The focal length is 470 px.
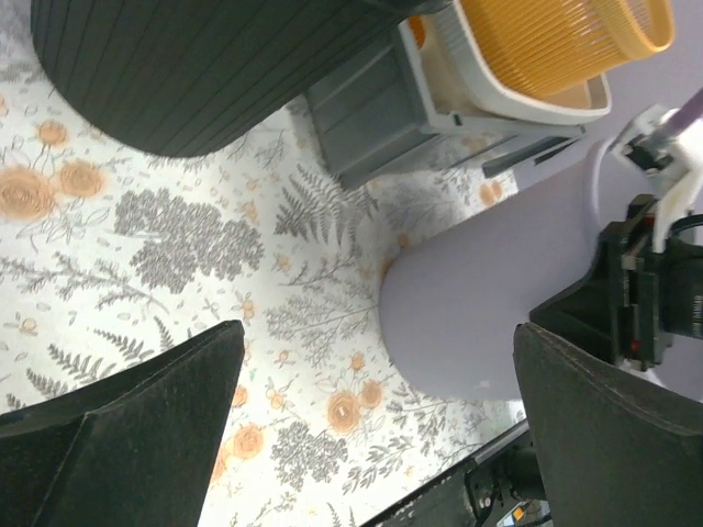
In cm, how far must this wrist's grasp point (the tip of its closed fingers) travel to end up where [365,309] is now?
38.1

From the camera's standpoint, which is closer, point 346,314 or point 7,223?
point 7,223

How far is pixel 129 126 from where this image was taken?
0.377 m

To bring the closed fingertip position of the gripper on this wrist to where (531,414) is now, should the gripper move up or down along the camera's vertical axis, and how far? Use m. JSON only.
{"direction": "down", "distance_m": 0.022}

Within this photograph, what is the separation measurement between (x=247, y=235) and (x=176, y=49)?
0.642 ft

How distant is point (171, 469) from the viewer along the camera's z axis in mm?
103

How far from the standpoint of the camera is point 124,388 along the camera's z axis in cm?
9.4

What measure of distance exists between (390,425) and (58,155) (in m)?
0.393

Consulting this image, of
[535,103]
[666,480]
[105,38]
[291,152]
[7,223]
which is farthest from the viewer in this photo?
[291,152]

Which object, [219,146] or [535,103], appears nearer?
[219,146]

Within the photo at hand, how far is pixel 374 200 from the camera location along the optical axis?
581 mm

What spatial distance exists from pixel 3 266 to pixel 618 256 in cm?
39.7

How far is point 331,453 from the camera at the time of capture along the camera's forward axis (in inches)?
17.87

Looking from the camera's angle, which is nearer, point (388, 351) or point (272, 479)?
point (272, 479)

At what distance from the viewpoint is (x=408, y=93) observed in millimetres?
420

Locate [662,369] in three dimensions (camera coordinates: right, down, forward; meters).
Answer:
(0.280, 0.095, 0.401)

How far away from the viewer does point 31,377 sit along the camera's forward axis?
325 millimetres

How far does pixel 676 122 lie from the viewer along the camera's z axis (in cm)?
22.7

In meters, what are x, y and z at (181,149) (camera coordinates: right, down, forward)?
(-0.144, -0.097, 0.412)

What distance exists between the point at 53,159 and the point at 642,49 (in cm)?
48.9

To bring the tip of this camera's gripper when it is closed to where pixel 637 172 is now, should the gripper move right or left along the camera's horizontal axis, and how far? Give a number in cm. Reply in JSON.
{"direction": "right", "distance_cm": 14.9}

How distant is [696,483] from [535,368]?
0.217ft

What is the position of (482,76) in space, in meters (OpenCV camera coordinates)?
(0.118, -0.167, 0.414)

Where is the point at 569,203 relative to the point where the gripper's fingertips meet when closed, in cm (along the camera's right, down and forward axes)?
(16.1, -6.7, 20.6)

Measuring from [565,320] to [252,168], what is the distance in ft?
1.061

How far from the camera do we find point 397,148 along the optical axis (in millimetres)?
471

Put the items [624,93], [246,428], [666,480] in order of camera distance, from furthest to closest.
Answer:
[624,93]
[246,428]
[666,480]
